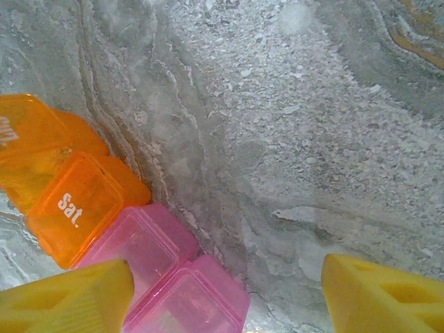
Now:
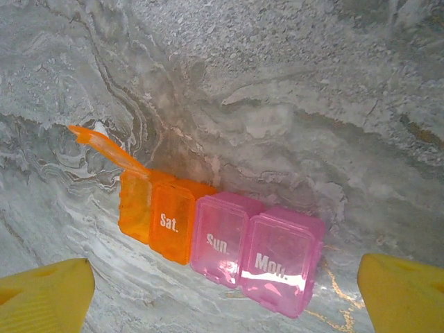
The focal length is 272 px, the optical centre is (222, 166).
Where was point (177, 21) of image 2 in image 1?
[241, 72]
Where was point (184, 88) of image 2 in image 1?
[221, 166]
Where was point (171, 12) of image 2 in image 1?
[235, 54]
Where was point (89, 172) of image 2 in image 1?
[10, 206]
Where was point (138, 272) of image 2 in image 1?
out of view
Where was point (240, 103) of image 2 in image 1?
[300, 225]
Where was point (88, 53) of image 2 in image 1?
[68, 37]
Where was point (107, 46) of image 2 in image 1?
[108, 44]
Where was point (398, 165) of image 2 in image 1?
out of view
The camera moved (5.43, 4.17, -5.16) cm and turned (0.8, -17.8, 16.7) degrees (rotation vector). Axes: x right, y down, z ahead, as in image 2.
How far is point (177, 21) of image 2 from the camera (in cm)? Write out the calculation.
In image 1: (241, 72)
Lens distortion: small
With the camera's turn undone = (241, 72) rotated by (-0.8, 17.8, -16.7) degrees = (299, 57)
Disparity in x = 299 − 177 = 122 px
Pixels from centre = 299 − 222 = 77 px
Depth = (focal length × move right − pixels from centre × move ahead) ÷ disparity = (272 × 5.43 − 77 × (-5.16)) ÷ 122 = (1476.96 − (-397.32)) ÷ 122 = 1874.28 ÷ 122 = 15.4 cm
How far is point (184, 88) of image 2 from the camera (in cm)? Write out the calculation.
In image 1: (221, 166)
Lens distortion: small
With the camera's turn undone = (221, 166) rotated by (-0.8, 17.8, -16.7) degrees = (308, 157)
Disparity in x = 308 − 184 = 124 px
Pixels from centre = 308 − 222 = 86 px
Depth = (focal length × move right − pixels from centre × move ahead) ÷ disparity = (272 × 5.43 − 86 × (-5.16)) ÷ 124 = (1476.96 − (-443.76)) ÷ 124 = 1920.72 ÷ 124 = 15.5 cm
